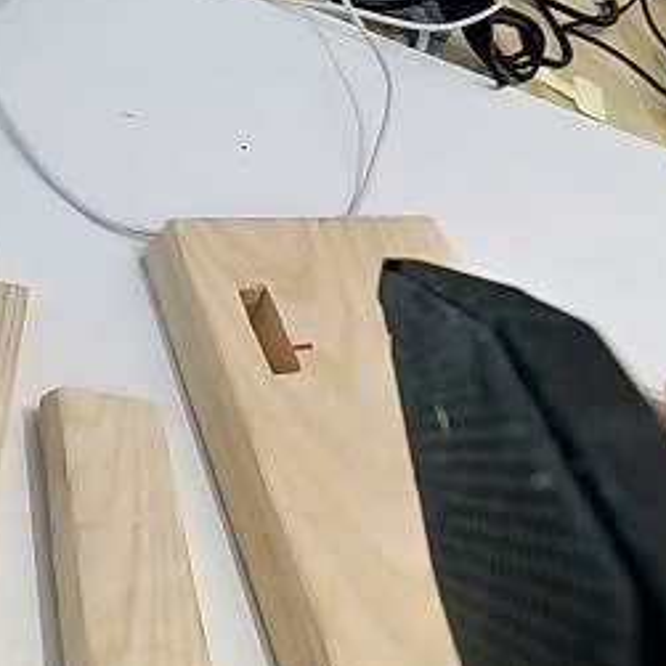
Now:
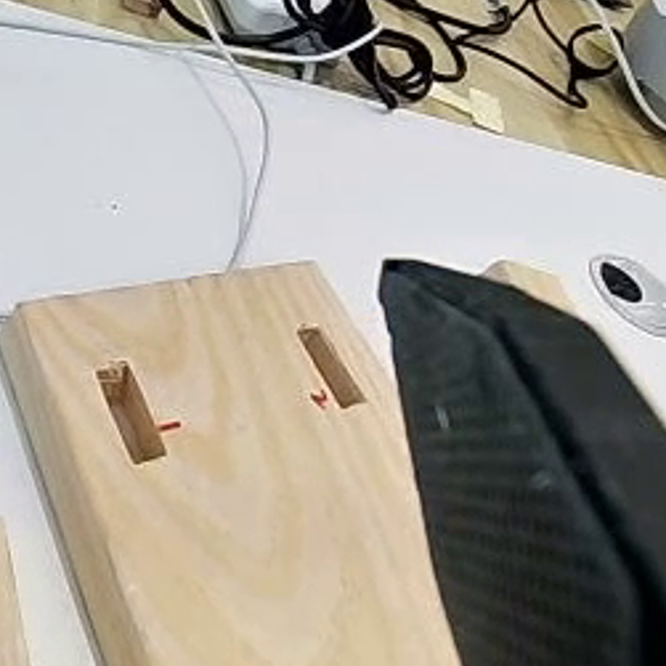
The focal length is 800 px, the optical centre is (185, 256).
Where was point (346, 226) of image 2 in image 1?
[458, 191]
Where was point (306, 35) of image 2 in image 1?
[424, 5]
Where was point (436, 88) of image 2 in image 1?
[542, 72]
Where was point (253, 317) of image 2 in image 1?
[376, 259]
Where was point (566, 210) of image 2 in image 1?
[663, 202]
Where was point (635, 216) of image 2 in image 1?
out of view
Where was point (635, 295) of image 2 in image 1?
out of view
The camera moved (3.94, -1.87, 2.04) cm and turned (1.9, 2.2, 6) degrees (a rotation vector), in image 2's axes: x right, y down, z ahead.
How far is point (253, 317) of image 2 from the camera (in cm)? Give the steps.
Match in image 1: (376, 259)
Lens distortion: small
Without the rotation = (376, 259) rotated by (-1.9, -2.2, -6) degrees = (345, 267)
Shift in x = 345 - 253 = 92 px
Pixels from centre = 345 - 185 = 160 px
Depth = (focal length · move right - pixels from centre · move ahead) / shift = (800 · 3.94 - 160 · 2.04) / 92 = (3152 - 326.4) / 92 = 2825.6 / 92 = 30.7 cm
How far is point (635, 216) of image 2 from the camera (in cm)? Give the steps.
Match in image 1: out of view, so can't triangulate
Estimated depth ≈ 52.0 cm
